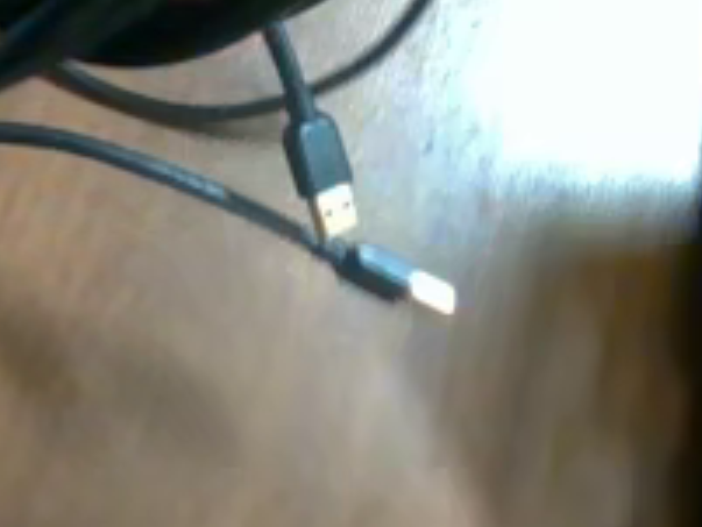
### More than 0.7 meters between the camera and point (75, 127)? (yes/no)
No.

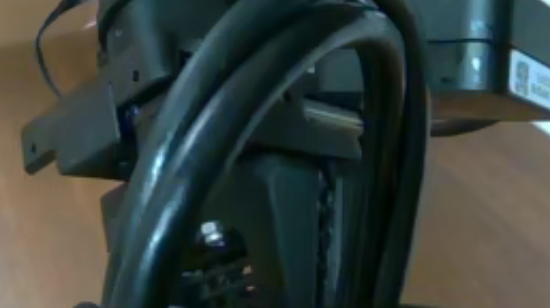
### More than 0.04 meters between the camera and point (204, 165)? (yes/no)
Yes.

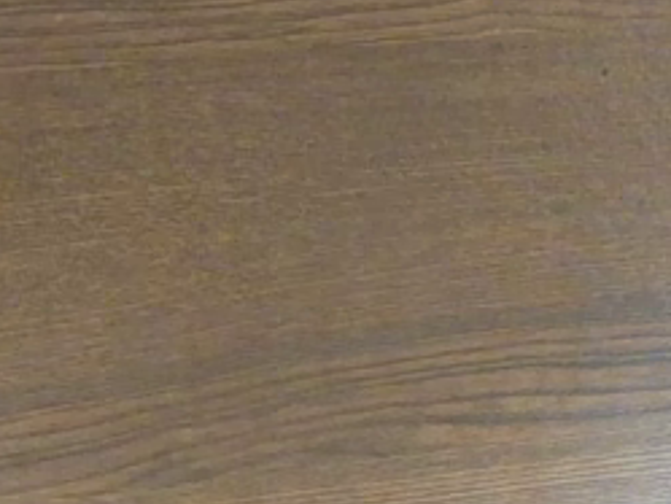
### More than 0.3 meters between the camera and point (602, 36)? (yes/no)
Yes.

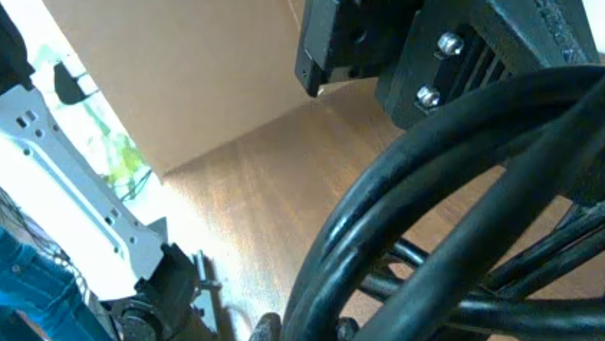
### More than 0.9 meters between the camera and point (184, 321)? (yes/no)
No.

